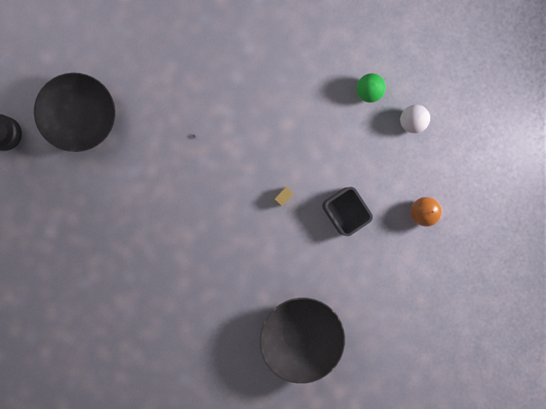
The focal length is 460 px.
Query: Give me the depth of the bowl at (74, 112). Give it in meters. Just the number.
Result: 1.045
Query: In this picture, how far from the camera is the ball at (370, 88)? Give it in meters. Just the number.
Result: 1.033
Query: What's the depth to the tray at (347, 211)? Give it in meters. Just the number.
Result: 1.094
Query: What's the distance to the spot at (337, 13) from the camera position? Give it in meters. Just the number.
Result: 1.091
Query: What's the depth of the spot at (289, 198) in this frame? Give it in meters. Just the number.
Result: 1.058
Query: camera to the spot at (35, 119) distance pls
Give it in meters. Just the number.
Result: 1.004
